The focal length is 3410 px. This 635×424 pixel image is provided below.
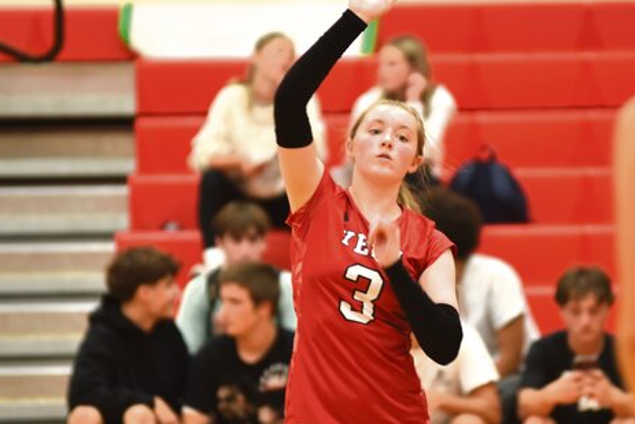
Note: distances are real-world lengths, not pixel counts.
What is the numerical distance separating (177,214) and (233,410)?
3719 mm

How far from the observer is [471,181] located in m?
15.0

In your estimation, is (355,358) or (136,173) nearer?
(355,358)

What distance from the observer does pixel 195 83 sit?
56.9 ft

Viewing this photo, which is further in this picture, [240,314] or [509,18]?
[509,18]

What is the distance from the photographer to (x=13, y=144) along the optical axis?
1765 centimetres

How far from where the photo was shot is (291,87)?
7.63 m

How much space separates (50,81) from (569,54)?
2783 millimetres

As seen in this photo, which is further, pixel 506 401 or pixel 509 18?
pixel 509 18

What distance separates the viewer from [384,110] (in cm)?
819

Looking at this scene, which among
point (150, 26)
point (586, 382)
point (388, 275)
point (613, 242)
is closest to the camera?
point (388, 275)

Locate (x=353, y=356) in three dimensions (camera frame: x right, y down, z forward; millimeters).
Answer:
(83, 334, 7898)

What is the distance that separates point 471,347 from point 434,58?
5537mm

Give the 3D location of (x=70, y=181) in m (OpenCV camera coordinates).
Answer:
(-1.23, -0.15, 17.05)

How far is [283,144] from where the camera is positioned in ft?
25.7

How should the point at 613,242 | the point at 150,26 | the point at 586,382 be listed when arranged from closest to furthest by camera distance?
the point at 586,382
the point at 613,242
the point at 150,26

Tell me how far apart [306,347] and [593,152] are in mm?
8833

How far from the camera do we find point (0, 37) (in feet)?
60.1

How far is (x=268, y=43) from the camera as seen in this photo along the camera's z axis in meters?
14.7

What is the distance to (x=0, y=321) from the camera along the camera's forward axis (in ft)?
49.4

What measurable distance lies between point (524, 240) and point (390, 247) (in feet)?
24.7

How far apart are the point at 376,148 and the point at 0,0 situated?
38.6ft

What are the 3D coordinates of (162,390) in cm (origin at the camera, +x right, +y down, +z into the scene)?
(-57, 66, 1261)
